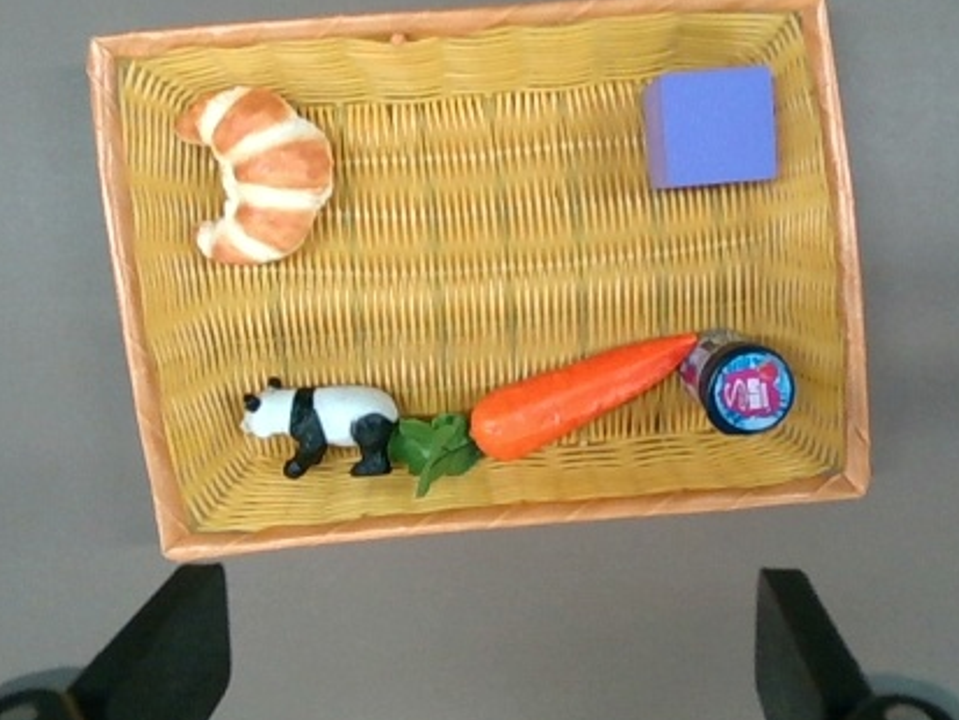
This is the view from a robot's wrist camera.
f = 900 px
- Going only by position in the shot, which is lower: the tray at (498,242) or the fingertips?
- the fingertips
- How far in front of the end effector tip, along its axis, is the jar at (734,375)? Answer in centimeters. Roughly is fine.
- 30 centimeters
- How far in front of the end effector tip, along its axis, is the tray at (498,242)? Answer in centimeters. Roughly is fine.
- 38 centimeters
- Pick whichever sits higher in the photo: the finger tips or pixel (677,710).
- the finger tips
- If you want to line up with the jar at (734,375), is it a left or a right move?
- right
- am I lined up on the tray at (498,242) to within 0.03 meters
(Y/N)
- N
